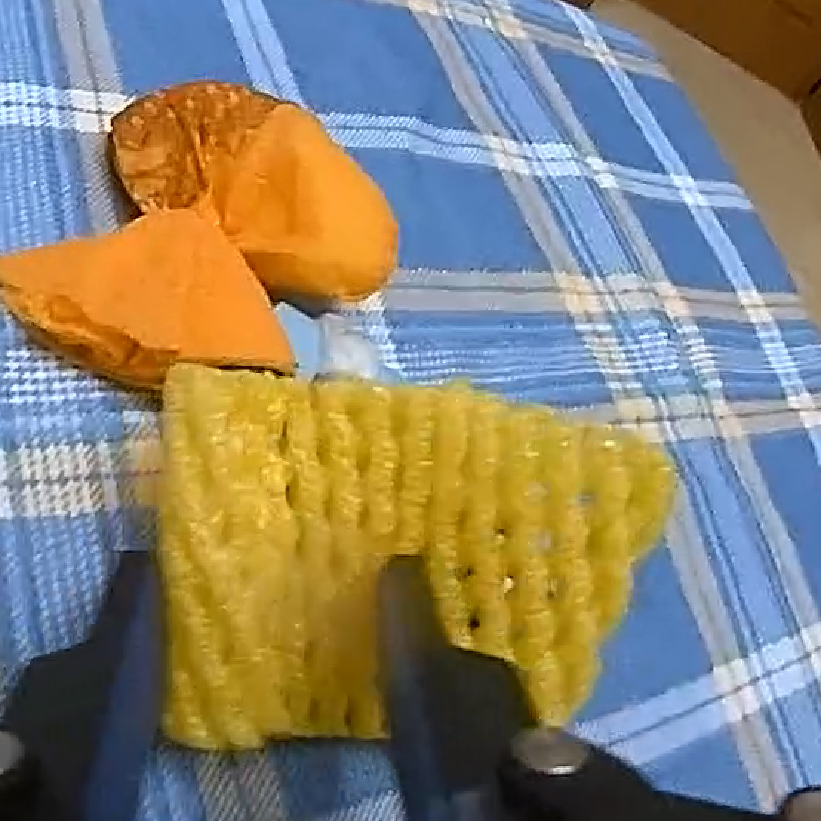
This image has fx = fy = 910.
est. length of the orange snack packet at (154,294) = 42 millimetres
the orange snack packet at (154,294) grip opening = 29 millimetres
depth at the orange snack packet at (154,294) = 149 millimetres
